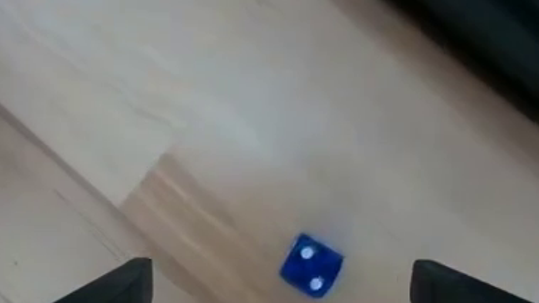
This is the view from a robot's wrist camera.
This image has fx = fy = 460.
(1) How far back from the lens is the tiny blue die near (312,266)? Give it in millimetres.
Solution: 121 millimetres
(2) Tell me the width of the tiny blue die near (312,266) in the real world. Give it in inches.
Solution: 0.5 inches
